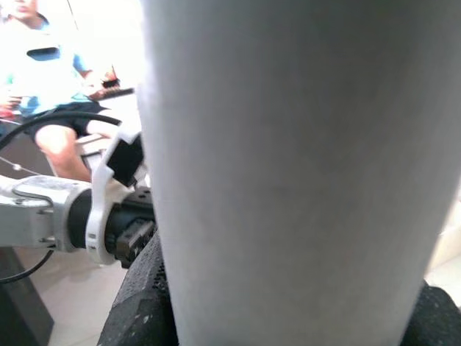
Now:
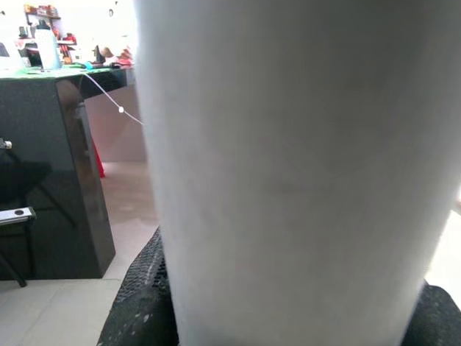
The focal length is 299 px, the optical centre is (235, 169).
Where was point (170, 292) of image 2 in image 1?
on the gripper
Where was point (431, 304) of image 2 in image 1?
on the gripper
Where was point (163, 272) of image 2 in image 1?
on the gripper
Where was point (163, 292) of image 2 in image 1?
on the gripper
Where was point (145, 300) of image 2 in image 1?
on the gripper
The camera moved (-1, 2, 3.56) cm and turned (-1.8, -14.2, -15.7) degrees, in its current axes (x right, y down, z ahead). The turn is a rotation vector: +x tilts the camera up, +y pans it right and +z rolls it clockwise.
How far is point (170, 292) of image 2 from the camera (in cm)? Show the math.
Same point in image 1: it moves with the camera, so can't triangulate
Depth by eye ≈ 6.3 cm
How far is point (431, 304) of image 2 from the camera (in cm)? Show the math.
Same point in image 1: it moves with the camera, so can't triangulate
Depth by eye ≈ 6.4 cm
